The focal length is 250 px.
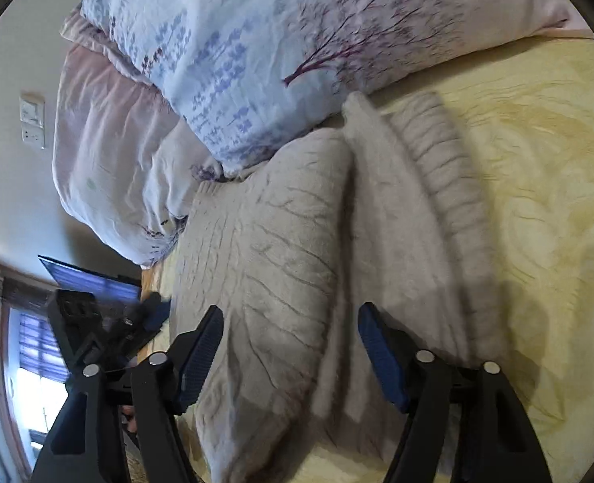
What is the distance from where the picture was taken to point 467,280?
85 millimetres

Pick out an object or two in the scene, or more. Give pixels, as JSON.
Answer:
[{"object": "pale wall", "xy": [6, 104]}, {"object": "yellow bedspread", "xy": [532, 177]}, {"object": "window", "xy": [34, 386]}]

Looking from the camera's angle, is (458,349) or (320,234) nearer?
(458,349)

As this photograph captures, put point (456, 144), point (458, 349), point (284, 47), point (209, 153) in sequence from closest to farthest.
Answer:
point (458, 349), point (456, 144), point (284, 47), point (209, 153)

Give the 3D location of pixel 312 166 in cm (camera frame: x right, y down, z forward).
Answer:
(0.9, -4.3, 13.5)

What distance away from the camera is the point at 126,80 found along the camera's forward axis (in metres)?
0.203

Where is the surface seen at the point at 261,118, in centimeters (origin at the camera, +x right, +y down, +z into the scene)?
(-2.9, -10.3, 18.7)

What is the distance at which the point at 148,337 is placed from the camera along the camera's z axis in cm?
24.0

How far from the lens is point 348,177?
13.8cm

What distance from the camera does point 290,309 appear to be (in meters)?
0.117

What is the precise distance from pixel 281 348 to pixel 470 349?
87 mm

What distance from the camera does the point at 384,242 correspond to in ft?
0.390

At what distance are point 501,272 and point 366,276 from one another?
0.071m

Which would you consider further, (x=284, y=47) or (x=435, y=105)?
(x=284, y=47)

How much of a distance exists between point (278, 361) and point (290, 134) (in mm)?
177

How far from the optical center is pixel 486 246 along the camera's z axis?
0.275 feet

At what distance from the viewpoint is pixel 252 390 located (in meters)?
0.105

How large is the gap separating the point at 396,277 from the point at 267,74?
16.0 cm
